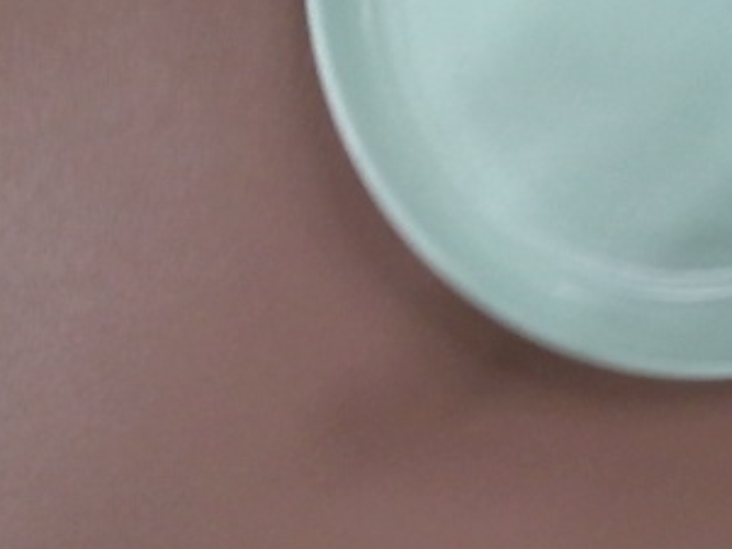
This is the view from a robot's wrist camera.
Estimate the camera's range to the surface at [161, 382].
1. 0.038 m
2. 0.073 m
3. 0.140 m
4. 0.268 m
4.
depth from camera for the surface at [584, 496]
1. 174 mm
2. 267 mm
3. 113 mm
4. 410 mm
2.
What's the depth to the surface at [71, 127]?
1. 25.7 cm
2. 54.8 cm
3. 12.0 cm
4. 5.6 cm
1.
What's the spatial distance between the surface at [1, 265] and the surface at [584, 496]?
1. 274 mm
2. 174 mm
2.
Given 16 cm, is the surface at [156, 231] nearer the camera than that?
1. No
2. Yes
1.
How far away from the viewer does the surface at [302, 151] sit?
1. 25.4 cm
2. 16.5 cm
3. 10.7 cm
1.
